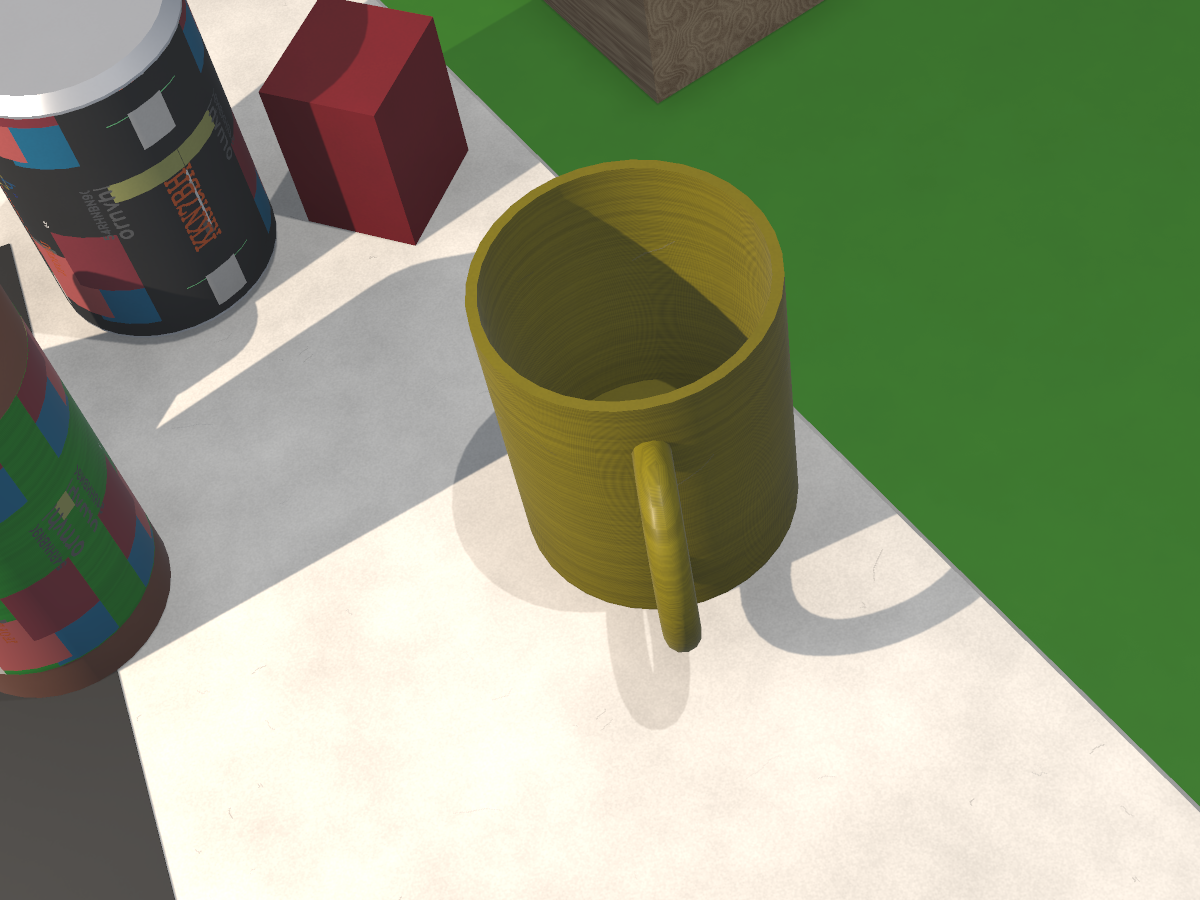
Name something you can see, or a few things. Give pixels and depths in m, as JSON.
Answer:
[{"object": "mug", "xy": [634, 327], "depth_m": 0.535}]

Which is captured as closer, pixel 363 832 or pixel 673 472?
pixel 673 472

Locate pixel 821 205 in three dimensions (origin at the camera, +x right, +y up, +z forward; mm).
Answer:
(196, 216, 1617)

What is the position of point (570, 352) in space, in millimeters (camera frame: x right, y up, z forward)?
(-9, 28, 532)

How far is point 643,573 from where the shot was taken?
0.501 metres

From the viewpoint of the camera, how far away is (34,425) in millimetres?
455

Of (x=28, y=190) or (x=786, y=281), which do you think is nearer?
(x=28, y=190)

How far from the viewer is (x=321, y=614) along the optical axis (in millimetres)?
530

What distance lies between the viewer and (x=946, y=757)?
48.2 cm

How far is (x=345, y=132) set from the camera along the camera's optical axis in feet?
1.858

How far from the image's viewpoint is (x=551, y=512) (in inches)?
19.40

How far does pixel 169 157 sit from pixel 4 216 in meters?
0.127

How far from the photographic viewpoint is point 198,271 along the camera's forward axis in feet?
1.882

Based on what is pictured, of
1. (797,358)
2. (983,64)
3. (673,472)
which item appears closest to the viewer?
(673,472)

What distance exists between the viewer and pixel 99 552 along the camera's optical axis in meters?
0.496

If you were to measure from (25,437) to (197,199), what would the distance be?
128mm

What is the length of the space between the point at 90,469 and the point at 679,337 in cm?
17.2

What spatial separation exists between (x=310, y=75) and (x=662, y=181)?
5.68 inches
